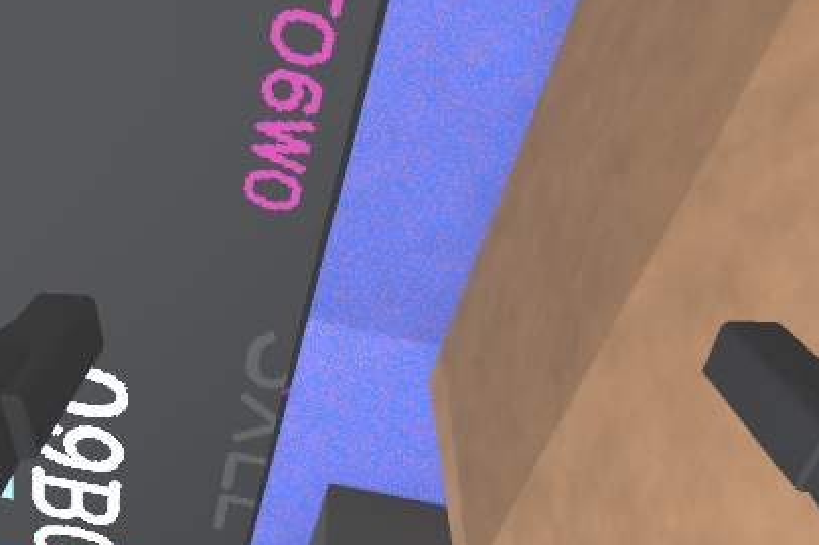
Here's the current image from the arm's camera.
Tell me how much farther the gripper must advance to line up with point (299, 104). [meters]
Approx. 0.053 m.
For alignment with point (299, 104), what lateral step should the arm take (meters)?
Around 0.021 m left.
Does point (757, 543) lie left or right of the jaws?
Confirmed: right.
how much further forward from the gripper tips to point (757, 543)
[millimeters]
Approx. 143 mm.
